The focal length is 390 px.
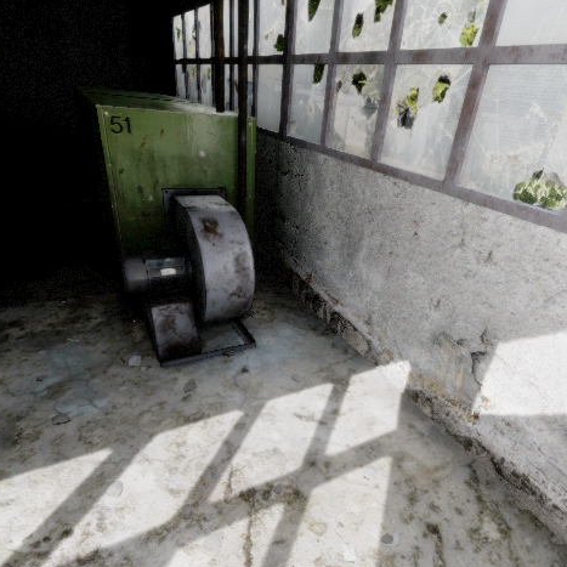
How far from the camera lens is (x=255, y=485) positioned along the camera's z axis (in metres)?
3.68

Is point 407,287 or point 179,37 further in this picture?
point 179,37

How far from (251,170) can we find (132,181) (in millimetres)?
1692

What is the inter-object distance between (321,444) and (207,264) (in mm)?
2522

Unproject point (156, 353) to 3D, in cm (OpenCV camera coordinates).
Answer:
(-173, 100, 545)

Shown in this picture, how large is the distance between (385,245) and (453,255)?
1106 mm

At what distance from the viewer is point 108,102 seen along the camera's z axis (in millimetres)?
5615

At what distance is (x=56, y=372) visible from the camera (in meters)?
5.10

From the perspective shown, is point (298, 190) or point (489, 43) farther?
point (298, 190)

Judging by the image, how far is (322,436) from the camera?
14.0 feet

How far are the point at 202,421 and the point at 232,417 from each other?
344 mm

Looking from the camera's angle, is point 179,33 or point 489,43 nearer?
point 489,43

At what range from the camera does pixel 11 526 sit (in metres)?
3.26

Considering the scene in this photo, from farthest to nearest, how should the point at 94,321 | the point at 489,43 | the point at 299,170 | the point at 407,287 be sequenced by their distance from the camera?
the point at 299,170 > the point at 94,321 > the point at 407,287 > the point at 489,43

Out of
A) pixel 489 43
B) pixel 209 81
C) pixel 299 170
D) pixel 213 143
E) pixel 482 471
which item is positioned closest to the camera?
pixel 489 43

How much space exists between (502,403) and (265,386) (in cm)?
280

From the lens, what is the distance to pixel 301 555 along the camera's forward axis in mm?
3070

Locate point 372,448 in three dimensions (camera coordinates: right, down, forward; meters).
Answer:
(1.00, 1.86, 4.15)

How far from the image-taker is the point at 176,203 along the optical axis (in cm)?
560

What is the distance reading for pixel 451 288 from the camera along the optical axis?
13.6ft

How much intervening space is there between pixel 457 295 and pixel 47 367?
5102mm

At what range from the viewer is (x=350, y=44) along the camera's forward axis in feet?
68.1

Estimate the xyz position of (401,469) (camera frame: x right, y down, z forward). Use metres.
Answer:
(1.27, 2.00, 3.90)
